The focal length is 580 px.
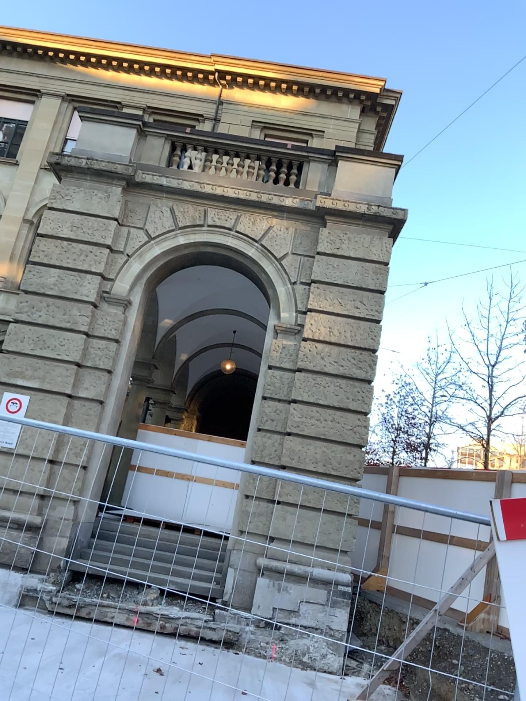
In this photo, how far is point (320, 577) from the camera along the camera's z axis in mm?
2480

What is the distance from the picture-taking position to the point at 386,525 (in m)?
2.47

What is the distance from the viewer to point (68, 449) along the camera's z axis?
9.96 ft

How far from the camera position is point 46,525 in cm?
295

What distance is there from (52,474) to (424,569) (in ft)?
6.16

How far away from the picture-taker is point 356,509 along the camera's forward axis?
2508 mm

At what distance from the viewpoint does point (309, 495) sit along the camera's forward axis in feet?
8.46

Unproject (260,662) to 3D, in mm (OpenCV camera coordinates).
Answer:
(-7, 1319, 2408)

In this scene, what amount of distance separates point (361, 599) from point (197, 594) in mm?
734

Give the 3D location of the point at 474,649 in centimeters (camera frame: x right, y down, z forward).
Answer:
(82, 118, 225)

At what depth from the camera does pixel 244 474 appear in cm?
271

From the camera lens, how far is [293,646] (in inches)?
96.7

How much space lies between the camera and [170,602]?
2.63 m

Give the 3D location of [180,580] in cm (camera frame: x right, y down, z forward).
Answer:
(-37, 108, 264)
